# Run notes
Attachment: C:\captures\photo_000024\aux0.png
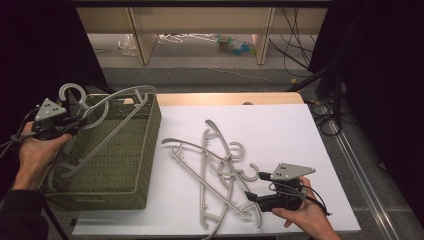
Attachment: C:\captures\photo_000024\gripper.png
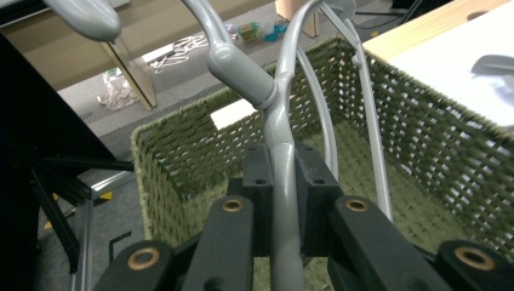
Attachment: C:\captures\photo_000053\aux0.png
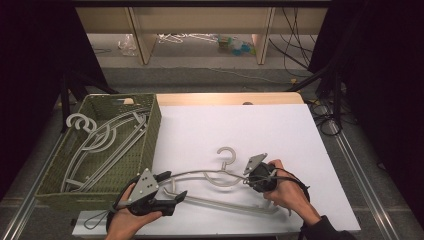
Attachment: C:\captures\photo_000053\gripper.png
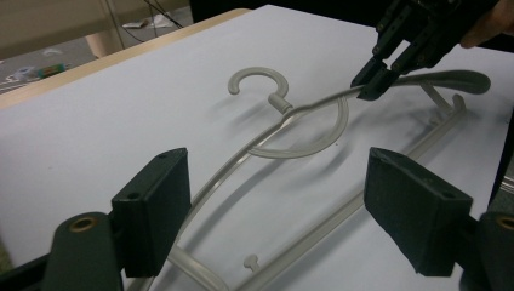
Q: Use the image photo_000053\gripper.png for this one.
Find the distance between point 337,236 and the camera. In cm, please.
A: 20.7
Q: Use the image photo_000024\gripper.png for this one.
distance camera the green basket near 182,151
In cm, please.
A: 31.1
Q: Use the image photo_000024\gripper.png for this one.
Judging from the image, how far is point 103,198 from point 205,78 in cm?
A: 100.1
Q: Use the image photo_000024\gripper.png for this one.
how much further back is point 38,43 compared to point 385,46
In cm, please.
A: 72.0
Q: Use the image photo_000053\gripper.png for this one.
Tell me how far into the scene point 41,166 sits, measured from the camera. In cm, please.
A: 26.0
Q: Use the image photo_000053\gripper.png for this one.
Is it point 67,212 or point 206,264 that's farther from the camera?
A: point 67,212
